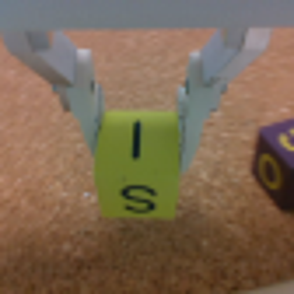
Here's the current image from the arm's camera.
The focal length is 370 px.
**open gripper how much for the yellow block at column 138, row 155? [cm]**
3.5 cm.

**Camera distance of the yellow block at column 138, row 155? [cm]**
16.1 cm.

